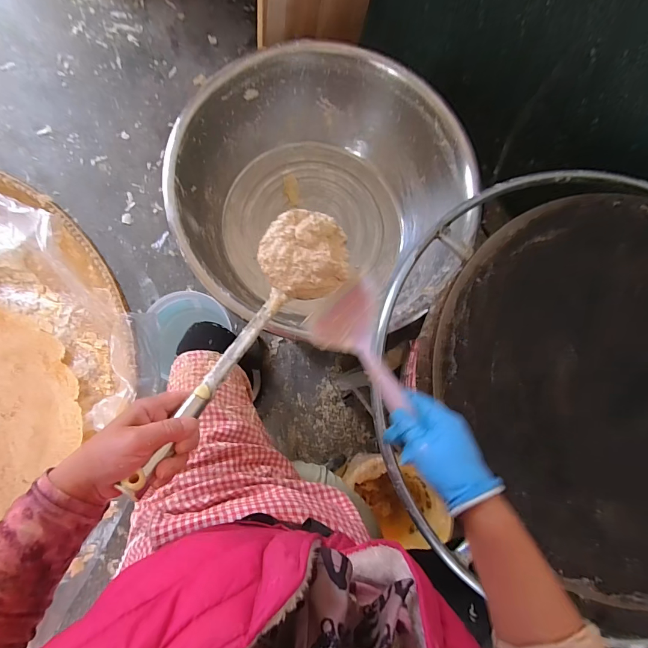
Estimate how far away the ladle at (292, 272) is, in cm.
39.5
